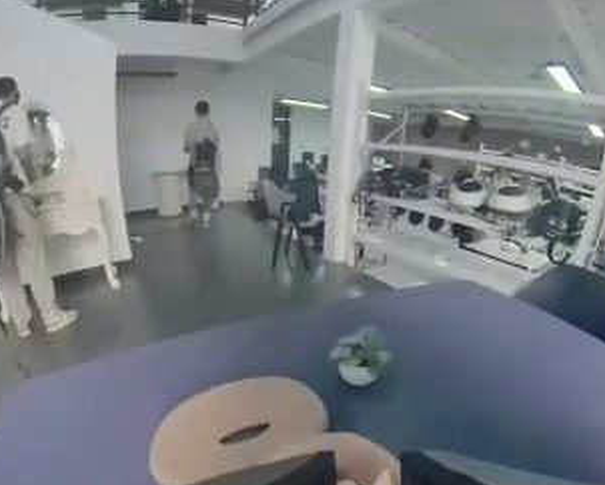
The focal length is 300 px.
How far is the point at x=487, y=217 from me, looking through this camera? 70 inches
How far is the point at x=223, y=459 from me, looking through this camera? 11 inches
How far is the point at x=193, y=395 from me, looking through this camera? 16 inches
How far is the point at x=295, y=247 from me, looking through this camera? 145 inches
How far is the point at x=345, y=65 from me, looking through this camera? 102 inches
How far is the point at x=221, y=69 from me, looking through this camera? 201 inches
